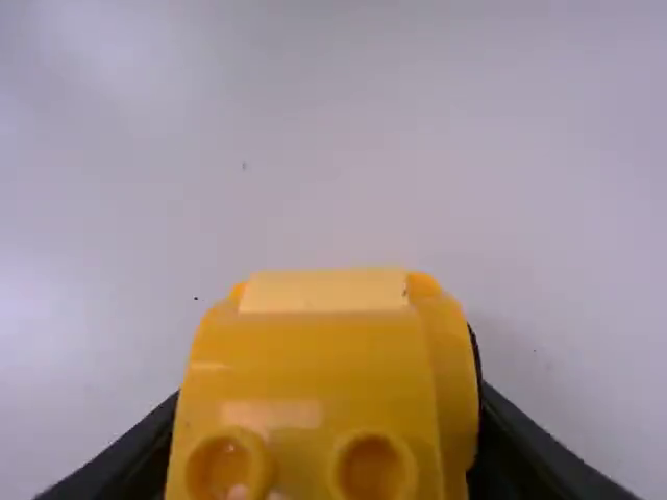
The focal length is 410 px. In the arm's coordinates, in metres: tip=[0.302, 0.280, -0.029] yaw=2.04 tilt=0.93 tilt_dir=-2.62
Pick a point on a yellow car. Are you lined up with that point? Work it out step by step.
Yellow car: pixel (313, 364)
Where the gripper would land if it went straight down: (337, 404)
Gap right in the picture ≈ -0.001 m
Gap up in the picture ≈ 0.002 m
Picture right, in the arm's axes = (cos(yaw), sin(yaw)) = (cos(2.04), sin(2.04)) = (-0.452, 0.892)
Picture up, in the arm's axes = (-sin(yaw), cos(yaw)) = (-0.892, -0.452)
Move = gap right · picture right + gap up · picture up = -0.001 · (-0.452, 0.892) + 0.002 · (-0.892, -0.452) = (-0.001, -0.002) m
New position = tip + move = (0.302, 0.280) + (-0.001, -0.002) = (0.301, 0.278) m
Distance to move = √((-0.001)² + (-0.002)²) = 0.002 m
Lined up (within 0.02 m)? 0.002 < 0.02, so yes
